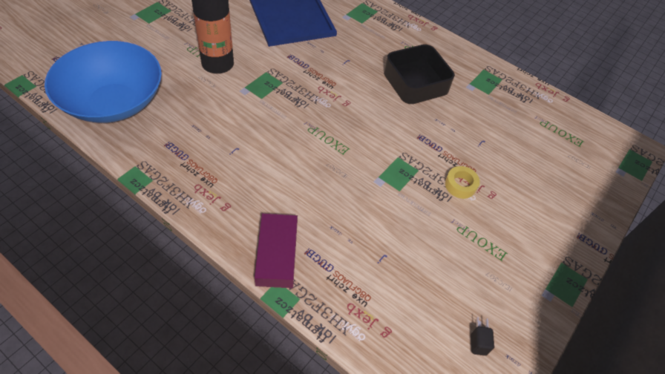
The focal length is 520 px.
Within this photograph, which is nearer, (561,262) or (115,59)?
(561,262)

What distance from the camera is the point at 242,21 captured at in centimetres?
105.5

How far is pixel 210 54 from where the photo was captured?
3.033ft

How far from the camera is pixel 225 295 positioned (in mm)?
1645

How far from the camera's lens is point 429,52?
1006 millimetres

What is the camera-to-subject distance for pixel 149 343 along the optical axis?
153.8cm

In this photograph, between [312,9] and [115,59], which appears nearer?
[115,59]

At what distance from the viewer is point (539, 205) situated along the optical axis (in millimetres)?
846

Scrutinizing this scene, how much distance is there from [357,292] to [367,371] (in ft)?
0.36

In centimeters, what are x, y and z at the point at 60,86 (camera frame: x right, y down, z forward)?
(-45.1, -16.7, 86.8)

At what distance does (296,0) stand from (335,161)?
1.425ft

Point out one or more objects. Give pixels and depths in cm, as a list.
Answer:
- block [276,251]: 72.6 cm
- charger [482,339]: 67.2 cm
- tray [418,73]: 100.2 cm

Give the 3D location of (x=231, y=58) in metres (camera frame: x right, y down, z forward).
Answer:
(-0.185, -0.235, 0.955)

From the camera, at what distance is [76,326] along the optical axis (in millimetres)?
1551

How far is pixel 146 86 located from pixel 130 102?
40 millimetres

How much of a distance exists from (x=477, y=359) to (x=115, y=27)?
0.88 m

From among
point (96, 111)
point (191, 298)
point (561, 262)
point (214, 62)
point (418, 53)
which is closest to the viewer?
point (561, 262)

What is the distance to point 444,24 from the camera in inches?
100.57
